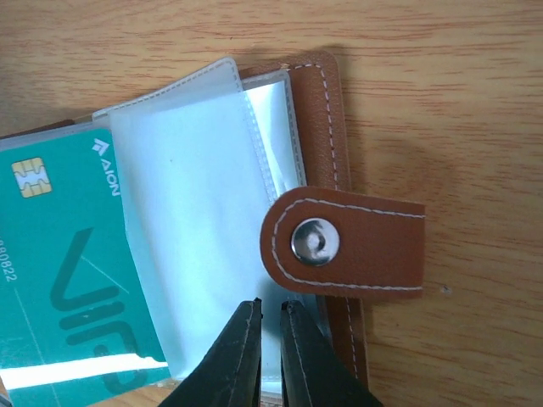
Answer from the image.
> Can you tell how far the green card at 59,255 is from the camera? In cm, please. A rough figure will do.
10 cm
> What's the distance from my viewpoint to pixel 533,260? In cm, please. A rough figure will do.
7 cm
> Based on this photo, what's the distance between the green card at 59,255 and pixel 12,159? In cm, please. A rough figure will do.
3 cm
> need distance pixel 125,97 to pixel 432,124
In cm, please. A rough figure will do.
10 cm
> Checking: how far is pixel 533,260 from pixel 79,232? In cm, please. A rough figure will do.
12 cm
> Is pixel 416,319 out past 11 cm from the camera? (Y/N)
N
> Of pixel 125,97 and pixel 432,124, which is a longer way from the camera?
pixel 125,97
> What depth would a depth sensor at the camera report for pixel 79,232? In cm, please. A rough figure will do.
10 cm
